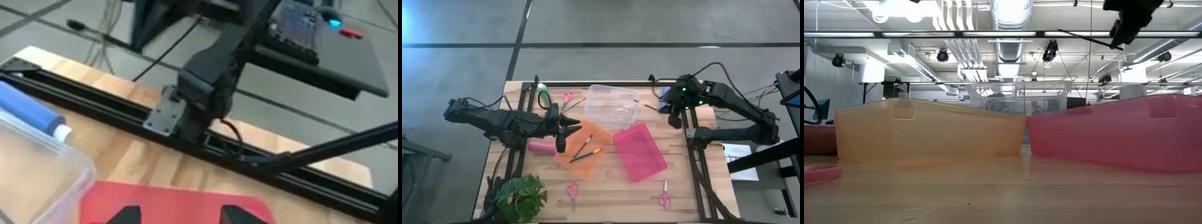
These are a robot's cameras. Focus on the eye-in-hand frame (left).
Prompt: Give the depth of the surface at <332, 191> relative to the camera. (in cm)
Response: roughly 72.9cm

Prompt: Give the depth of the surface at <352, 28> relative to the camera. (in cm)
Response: roughly 150.5cm

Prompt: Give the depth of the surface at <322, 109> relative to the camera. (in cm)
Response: roughly 316.1cm

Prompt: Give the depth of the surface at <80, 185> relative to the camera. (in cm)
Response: roughly 36.8cm

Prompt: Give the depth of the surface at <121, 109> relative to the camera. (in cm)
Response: roughly 75.8cm

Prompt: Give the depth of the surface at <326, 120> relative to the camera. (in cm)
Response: roughly 302.0cm

